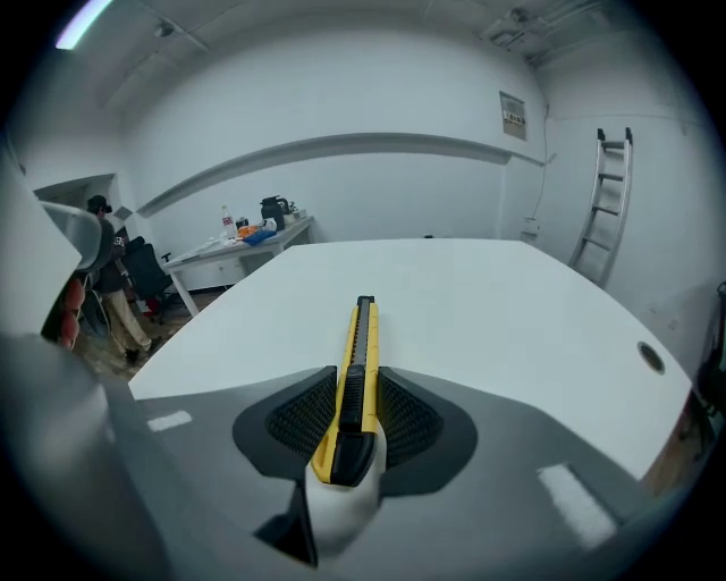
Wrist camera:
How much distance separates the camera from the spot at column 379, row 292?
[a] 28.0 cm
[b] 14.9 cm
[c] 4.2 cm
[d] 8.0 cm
[a]
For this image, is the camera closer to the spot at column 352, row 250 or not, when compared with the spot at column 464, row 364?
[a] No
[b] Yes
[a]
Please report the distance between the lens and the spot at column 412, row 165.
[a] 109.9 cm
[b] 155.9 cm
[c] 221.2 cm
[b]
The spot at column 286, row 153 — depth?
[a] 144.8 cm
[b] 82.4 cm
[a]
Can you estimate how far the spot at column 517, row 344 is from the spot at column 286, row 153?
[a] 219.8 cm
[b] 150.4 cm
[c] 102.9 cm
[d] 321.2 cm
[a]
